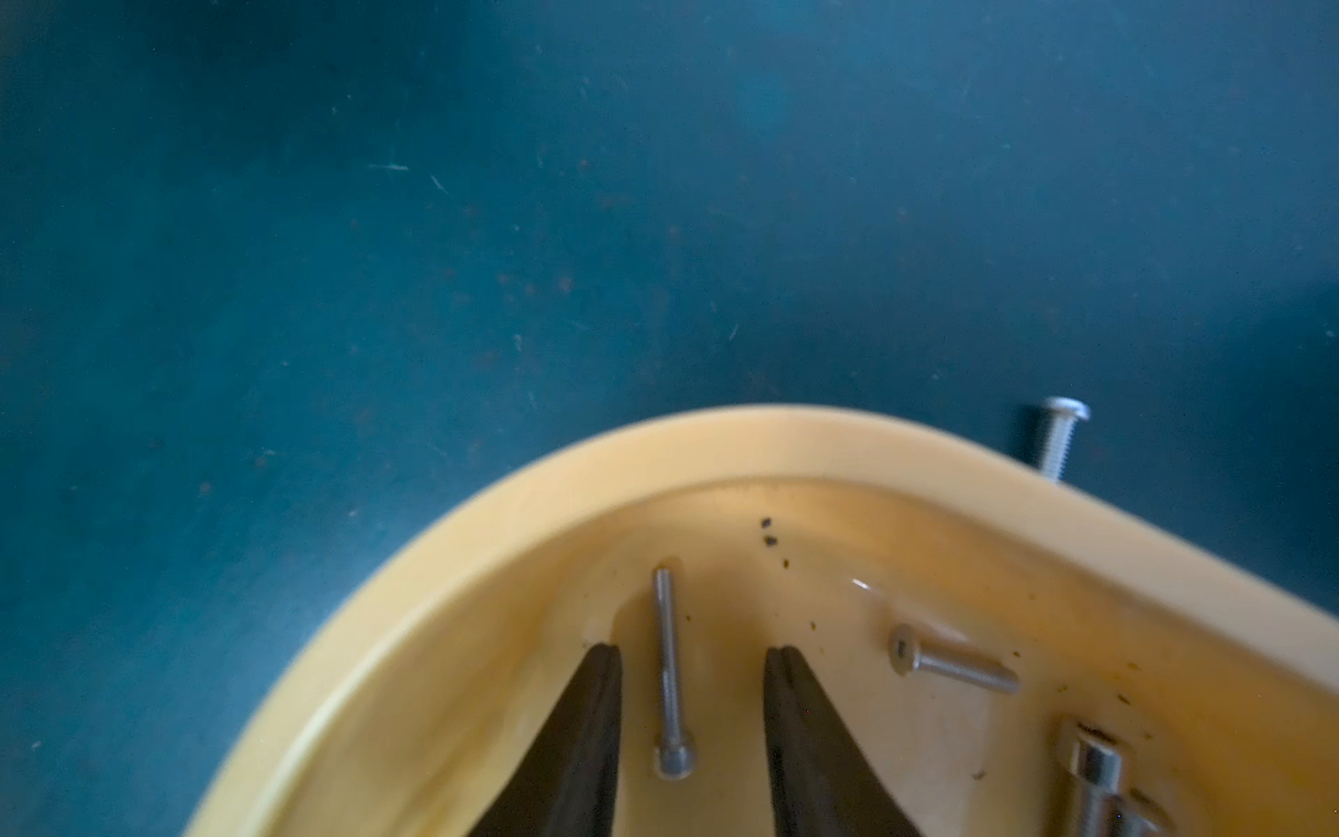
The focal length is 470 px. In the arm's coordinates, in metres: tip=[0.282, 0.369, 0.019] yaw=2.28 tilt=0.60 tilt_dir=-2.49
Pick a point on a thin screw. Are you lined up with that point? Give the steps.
Thin screw: pixel (670, 674)
Going straight down, the gripper lands at: (683, 676)
Error right in the image ≈ -0.002 m
Error up in the image ≈ 0.001 m
Image right, in the arm's axes = (cos(yaw), sin(yaw)) = (cos(2.28), sin(2.28)) = (-0.651, 0.759)
Image up, in the arm's axes = (-sin(yaw), cos(yaw)) = (-0.759, -0.651)
Move = error right · image right + error up · image up = -0.002 · (-0.651, 0.759) + 0.001 · (-0.759, -0.651) = (0.001, -0.002) m
New position = tip + move = (0.282, 0.369) + (0.001, -0.002) = (0.283, 0.367) m
Distance to move = √(0.001² + (-0.002)²) = 0.002 m
Lined up (within 0.02 m)? 0.002 < 0.02, so yes
